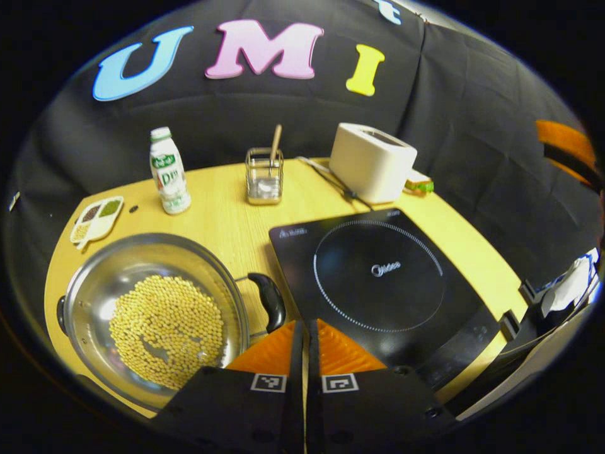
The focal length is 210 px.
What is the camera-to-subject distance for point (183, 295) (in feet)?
0.76

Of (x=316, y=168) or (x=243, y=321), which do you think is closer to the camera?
(x=243, y=321)

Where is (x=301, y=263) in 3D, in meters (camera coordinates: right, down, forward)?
(-0.001, 0.050, 0.243)

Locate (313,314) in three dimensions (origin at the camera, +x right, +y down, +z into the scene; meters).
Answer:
(0.011, 0.104, 0.193)

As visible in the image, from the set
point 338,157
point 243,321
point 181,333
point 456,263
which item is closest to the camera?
point 243,321

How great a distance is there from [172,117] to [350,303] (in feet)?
2.24

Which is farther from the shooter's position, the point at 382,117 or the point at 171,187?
the point at 382,117

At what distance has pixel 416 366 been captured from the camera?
0.451 ft

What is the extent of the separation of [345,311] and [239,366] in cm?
14.9

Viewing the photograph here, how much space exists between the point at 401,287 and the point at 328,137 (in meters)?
0.69

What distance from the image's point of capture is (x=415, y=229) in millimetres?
307

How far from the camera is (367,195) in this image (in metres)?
0.42

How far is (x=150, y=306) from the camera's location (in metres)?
0.21

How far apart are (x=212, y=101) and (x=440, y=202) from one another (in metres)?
0.76

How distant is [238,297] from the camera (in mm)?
177

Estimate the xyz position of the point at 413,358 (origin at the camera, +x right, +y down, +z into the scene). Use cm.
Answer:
(11.8, 15.9, 14.6)

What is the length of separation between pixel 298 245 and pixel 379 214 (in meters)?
0.16

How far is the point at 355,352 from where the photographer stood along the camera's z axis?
0.287 feet

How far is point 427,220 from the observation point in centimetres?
40.6

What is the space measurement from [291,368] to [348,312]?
137 millimetres

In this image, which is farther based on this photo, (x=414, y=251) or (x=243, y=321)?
(x=414, y=251)

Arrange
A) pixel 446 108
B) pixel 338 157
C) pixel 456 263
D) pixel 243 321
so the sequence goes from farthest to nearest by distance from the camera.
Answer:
pixel 446 108 > pixel 338 157 > pixel 456 263 > pixel 243 321

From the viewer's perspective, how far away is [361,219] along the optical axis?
0.32 meters
